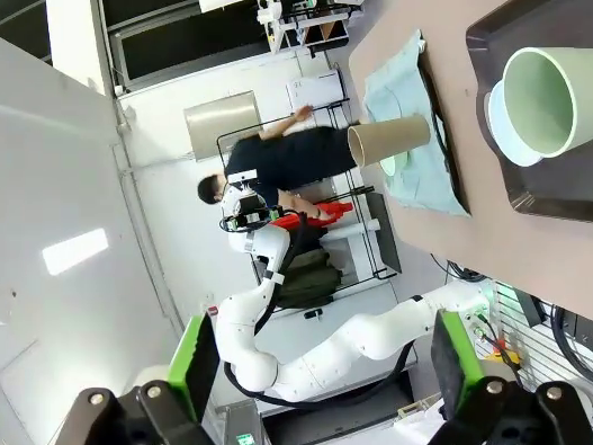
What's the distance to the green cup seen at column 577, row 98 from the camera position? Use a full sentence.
The distance from the camera to the green cup seen at column 577, row 98 is 22.9 cm.
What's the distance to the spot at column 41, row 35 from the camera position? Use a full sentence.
The distance from the camera to the spot at column 41, row 35 is 343.0 cm.
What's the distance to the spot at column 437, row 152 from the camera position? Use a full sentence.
The distance from the camera to the spot at column 437, row 152 is 79.3 cm.
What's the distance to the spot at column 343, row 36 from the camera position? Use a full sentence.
The distance from the camera to the spot at column 343, row 36 is 343.9 cm.
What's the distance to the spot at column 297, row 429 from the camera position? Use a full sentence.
The distance from the camera to the spot at column 297, row 429 is 417.8 cm.
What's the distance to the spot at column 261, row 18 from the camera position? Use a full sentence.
The distance from the camera to the spot at column 261, row 18 is 309.8 cm.
